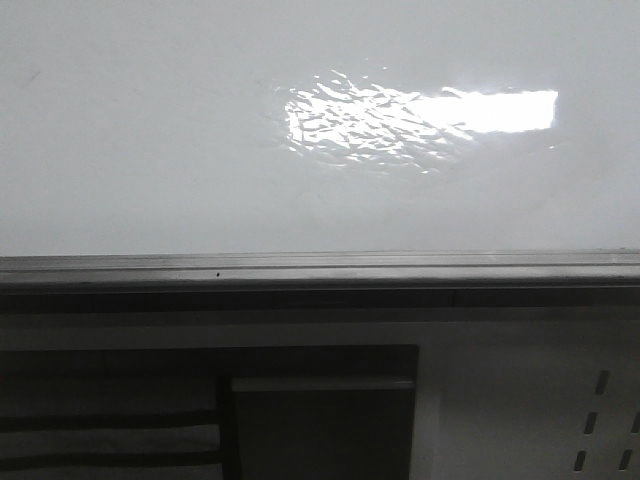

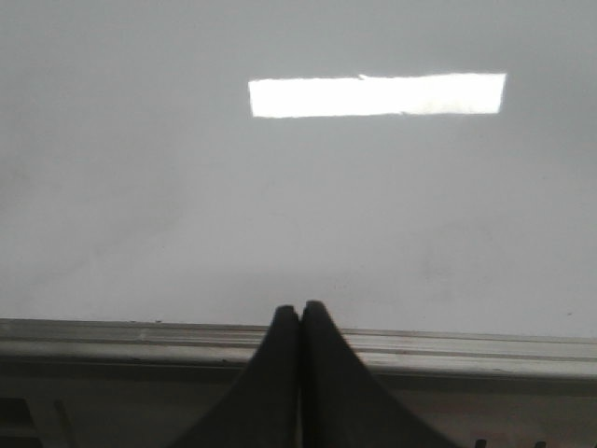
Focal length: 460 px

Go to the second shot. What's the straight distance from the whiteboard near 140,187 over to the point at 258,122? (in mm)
77 mm.

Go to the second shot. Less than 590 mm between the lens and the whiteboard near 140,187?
Yes.

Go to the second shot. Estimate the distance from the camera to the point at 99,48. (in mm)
282 mm.

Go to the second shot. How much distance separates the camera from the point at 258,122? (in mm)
265 mm.

